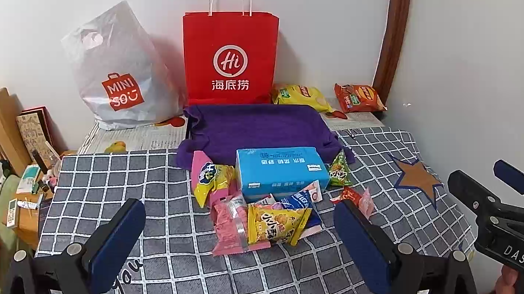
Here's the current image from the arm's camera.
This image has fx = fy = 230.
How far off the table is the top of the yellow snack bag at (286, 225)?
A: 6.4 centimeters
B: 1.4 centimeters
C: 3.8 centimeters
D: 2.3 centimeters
A
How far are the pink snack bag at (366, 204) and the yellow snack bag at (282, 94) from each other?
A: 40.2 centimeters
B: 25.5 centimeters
A
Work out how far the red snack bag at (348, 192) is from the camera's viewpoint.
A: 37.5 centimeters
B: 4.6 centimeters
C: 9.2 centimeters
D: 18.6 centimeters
A
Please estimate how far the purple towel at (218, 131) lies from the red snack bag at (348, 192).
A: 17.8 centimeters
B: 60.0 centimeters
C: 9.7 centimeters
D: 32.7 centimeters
D
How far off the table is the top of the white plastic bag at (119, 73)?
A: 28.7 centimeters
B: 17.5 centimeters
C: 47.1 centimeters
A
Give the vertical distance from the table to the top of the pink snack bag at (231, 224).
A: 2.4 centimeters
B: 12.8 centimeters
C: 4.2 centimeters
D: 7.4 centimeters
C
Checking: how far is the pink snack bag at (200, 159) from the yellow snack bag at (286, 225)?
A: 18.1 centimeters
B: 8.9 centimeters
A
